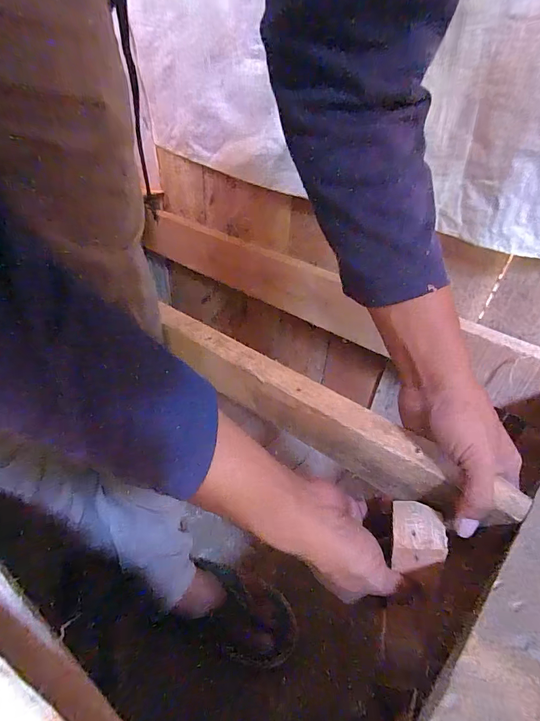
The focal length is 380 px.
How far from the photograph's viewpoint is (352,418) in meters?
0.320

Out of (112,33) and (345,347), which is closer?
(112,33)

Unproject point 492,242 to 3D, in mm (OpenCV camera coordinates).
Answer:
(249, -128, 423)

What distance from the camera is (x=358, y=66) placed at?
0.250m

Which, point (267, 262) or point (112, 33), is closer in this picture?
point (112, 33)

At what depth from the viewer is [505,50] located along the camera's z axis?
37.6 centimetres

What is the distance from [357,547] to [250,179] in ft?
1.892

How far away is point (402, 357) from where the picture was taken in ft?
0.942

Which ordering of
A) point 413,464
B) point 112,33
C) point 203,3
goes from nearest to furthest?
1. point 413,464
2. point 112,33
3. point 203,3

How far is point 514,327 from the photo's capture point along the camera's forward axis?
464mm

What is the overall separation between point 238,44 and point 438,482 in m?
0.627

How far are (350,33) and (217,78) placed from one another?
0.461m

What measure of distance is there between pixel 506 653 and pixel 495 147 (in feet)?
1.440

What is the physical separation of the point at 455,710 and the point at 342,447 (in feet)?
0.630

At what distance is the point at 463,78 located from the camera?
416mm

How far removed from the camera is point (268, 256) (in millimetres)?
692

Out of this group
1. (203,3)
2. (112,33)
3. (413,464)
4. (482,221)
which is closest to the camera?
(413,464)

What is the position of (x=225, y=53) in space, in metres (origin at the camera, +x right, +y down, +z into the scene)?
(-0.061, -0.436, 0.595)

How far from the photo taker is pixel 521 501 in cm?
24.5

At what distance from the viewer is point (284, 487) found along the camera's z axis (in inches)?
9.67

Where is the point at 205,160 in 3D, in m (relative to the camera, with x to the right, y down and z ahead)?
(-0.110, -0.344, 0.707)

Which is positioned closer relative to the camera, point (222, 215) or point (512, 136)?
point (512, 136)

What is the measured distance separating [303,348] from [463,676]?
1.999 feet
